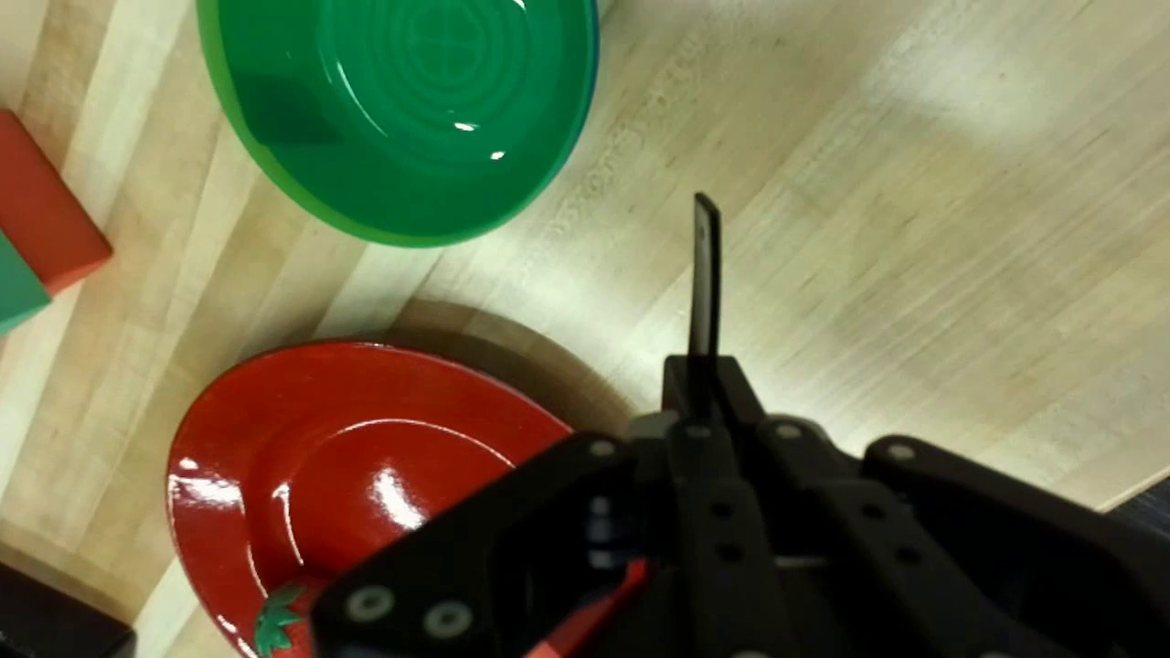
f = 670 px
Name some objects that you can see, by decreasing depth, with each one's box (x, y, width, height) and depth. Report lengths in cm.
- red plate: [167, 343, 402, 315]; 32.9 cm
- red block: [0, 110, 112, 186]; 28.9 cm
- green bowl: [197, 0, 402, 247]; 24.7 cm

